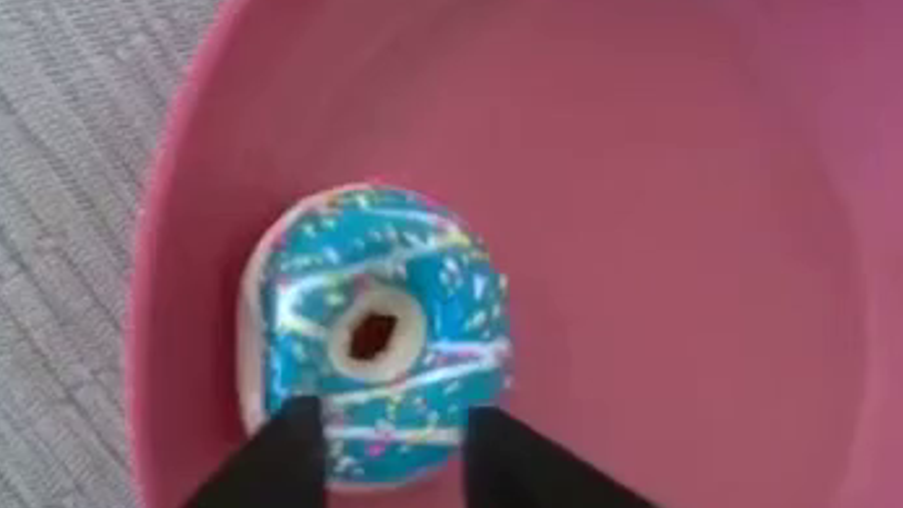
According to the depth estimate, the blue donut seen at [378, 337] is 13.8 centimeters from the camera.
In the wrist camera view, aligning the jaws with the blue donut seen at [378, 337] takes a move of 0.2 centimeters to the left and 0.1 centimeters up.
